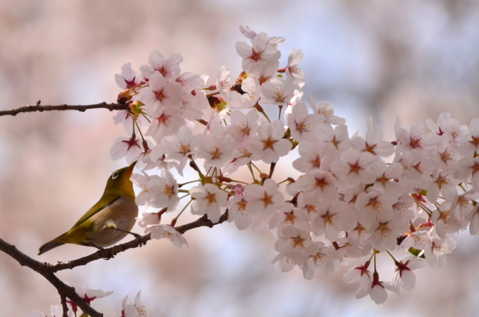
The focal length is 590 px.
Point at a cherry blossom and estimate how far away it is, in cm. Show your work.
Location: (270, 141)
Edge pixels: (265, 162), (275, 120)
Span in pixels = sqrt((275 - 265)**2 + (162 - 120)**2) = 43 px
Actual span ~ 3.5 cm
Depth = focal length * actual span / span in pixels = 590 * 3.5 / 43 = 48.0 cm
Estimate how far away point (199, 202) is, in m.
0.47
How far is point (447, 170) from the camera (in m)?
0.49
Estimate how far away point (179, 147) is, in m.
0.47
